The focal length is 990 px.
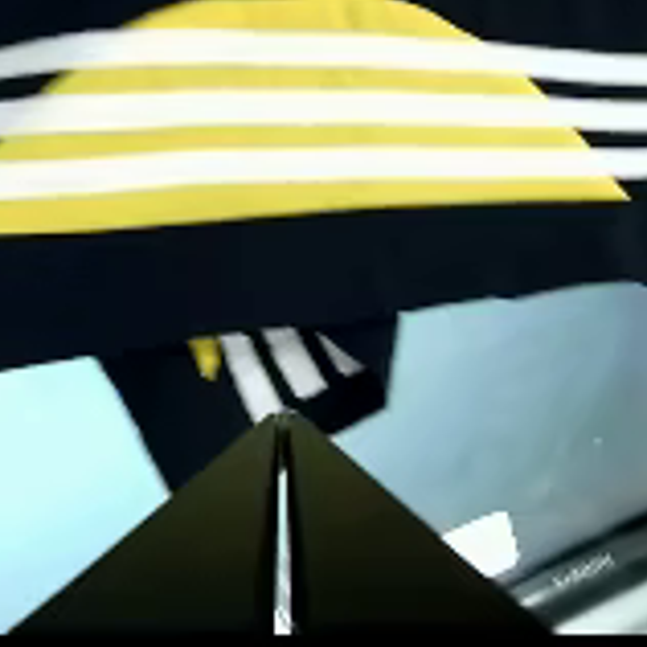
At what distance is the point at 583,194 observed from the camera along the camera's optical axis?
35.3 centimetres

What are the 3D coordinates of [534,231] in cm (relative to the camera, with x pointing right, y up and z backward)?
(7.3, 3.2, -34.7)

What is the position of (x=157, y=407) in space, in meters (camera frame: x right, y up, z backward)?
(-0.052, -0.026, -0.305)

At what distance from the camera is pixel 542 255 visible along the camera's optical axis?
13.85 inches

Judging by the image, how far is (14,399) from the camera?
294 millimetres

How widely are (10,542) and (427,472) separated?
0.149 metres

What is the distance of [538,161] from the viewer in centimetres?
34.1

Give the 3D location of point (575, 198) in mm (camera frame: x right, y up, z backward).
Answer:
(88, 44, -351)

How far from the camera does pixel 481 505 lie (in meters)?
0.374

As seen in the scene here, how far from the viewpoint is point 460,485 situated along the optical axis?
1.210ft

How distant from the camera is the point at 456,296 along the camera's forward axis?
0.339m

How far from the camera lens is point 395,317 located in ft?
1.094

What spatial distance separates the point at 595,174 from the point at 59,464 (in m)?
0.209

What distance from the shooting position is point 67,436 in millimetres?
304

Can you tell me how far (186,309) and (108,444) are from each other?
5.3 cm

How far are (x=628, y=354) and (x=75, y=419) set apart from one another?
0.700ft

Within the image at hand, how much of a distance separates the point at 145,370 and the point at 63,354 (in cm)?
2.8

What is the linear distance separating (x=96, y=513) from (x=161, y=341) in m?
0.063
